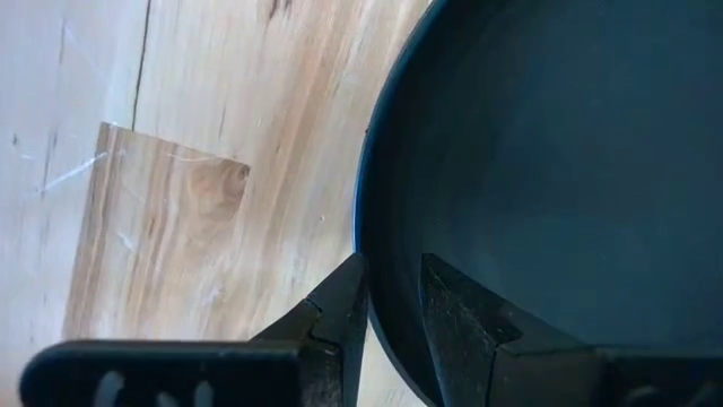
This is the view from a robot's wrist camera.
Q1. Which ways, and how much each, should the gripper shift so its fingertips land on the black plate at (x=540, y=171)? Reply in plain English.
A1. The fingertips need to go 5.1 cm to the right, 2.4 cm up and 2.6 cm forward.

